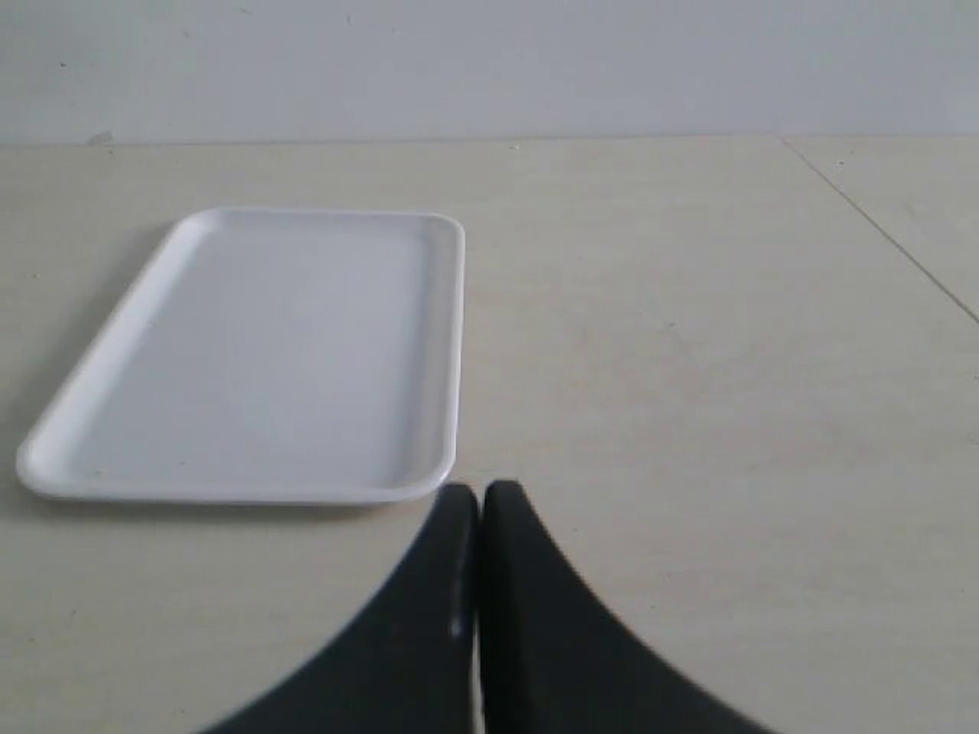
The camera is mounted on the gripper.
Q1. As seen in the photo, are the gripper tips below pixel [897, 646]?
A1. no

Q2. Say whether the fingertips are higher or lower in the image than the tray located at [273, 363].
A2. lower

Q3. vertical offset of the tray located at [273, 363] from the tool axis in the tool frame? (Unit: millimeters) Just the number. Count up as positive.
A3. -85

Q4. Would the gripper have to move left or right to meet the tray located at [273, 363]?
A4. left

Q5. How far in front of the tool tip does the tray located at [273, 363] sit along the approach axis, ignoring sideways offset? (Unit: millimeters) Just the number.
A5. 278

